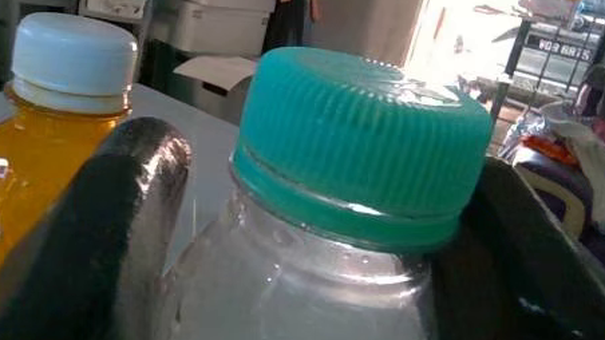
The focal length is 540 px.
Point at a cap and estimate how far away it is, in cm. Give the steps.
Position in the image: (360, 153)
Endpoints: (244, 112), (472, 188)
Apparent size = sqrt((472 - 244)^2 + (188 - 112)^2) = 240 px
True size: about 3.0 cm
Distance = focal length * true size / apparent size = 540 * 3.0 / 240 = 6.8 cm
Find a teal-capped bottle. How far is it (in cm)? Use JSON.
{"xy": [329, 301], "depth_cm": 7.2}
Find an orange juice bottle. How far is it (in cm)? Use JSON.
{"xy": [74, 60], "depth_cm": 13.9}
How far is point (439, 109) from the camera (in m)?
0.064
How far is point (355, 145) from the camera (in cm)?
6.2
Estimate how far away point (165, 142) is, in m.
0.090
